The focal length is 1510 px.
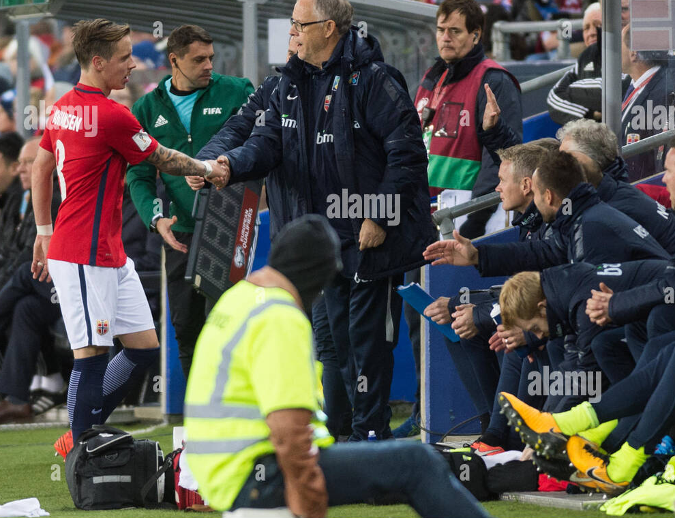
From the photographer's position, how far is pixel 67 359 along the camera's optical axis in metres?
10.2

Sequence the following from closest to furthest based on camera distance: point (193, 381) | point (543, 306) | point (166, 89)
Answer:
point (193, 381) → point (543, 306) → point (166, 89)

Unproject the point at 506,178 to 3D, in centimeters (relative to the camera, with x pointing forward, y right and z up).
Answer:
(725, 81, 39)

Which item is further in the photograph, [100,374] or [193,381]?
[100,374]

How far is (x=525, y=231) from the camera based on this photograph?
7344mm

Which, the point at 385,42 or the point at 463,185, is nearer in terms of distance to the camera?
the point at 463,185

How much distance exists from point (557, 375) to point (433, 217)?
1301 mm

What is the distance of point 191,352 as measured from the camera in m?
7.99

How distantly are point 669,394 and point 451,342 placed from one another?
1.86 m

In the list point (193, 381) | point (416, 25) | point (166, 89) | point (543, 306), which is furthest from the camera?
point (416, 25)

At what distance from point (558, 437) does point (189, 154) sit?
2793 mm

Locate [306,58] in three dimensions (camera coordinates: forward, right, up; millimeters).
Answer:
(7203, -148, 957)

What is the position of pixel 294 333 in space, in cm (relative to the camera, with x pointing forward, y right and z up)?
(415, -12, -20)

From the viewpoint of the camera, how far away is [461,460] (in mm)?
6441

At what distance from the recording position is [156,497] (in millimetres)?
6595

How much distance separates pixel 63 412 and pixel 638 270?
4863 mm

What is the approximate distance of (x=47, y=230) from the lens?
725cm

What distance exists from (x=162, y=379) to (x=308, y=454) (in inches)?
214

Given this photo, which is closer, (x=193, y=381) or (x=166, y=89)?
(x=193, y=381)

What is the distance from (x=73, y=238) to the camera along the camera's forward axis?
6.92 metres

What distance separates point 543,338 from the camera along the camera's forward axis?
271 inches

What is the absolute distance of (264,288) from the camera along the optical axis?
14.0 feet

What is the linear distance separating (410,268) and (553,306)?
0.77 metres
